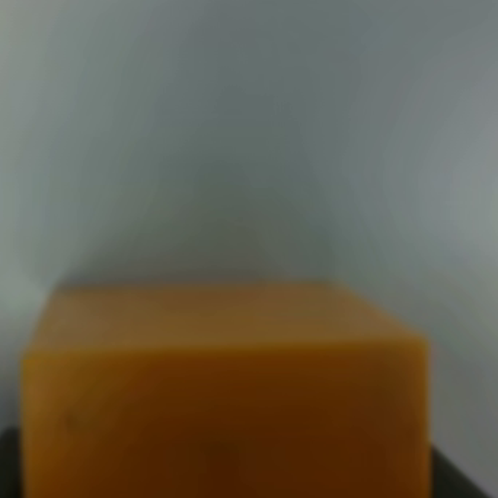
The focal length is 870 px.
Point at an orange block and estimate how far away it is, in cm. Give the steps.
Position in the image: (222, 420)
Endpoints: (22, 438), (428, 438)
Size in the image = 428 - 22 = 406 px
Actual size ≈ 4.4 cm
Depth = focal length × actual size / size in the image = 870 × 4.4 / 406 = 9.4 cm
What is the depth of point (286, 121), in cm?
12.4
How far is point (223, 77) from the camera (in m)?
0.122
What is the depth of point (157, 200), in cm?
12.1
